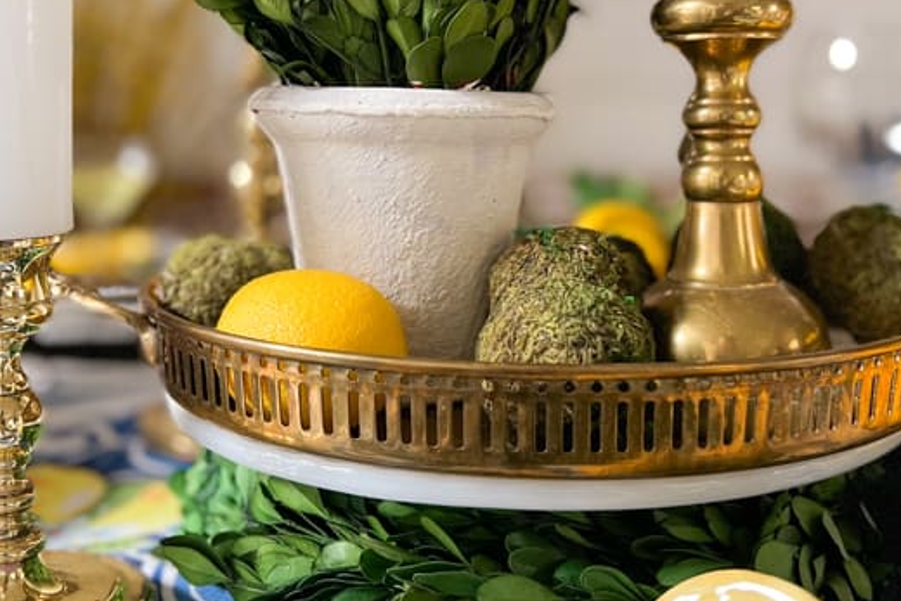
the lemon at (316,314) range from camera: 54.5 cm
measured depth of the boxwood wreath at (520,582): 51.5 cm
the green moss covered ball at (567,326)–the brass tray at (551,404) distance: 3.3 cm
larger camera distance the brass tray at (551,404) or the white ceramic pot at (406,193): The white ceramic pot
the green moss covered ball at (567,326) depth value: 52.0 cm
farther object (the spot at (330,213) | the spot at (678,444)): The spot at (330,213)
